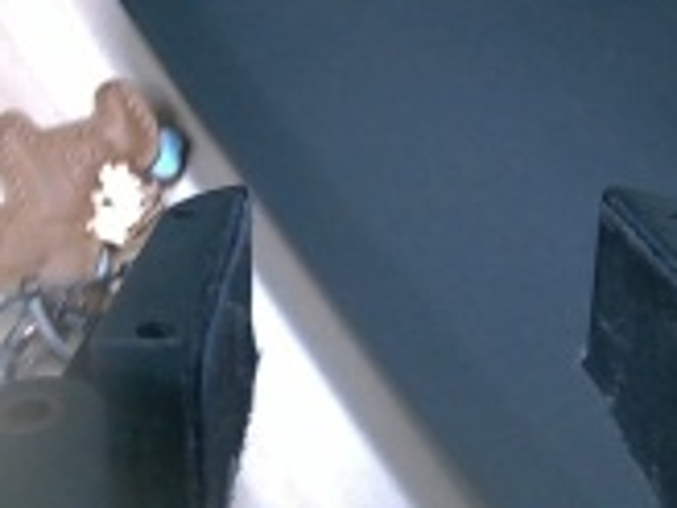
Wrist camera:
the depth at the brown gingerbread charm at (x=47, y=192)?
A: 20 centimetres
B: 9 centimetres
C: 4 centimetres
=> A
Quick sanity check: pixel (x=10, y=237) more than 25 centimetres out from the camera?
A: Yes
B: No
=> B
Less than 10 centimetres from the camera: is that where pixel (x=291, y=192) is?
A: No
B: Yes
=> A
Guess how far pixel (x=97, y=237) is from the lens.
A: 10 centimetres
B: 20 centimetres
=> B
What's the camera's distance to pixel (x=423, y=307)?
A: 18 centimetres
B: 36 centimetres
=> A
